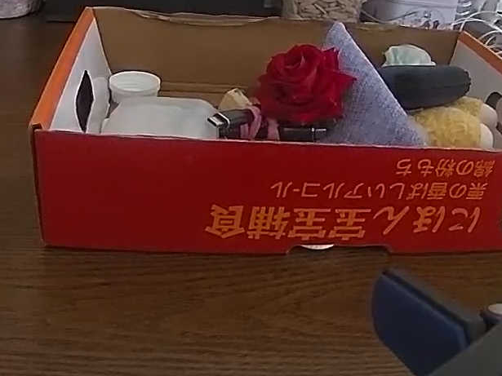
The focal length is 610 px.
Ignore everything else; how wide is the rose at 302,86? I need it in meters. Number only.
0.051

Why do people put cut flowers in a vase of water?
The stems take up the water, which helps the flowers stay fresh for longer.

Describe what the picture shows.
An open red box holding a red flower, a white bottle-like container, a grey-blue cloth-like item and other small things sits on a dark brown wood-grain surface.

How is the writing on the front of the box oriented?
The orange-yellow writing on the front of the box is upside down.

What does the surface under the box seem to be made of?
Dark brown wood or wood-look material

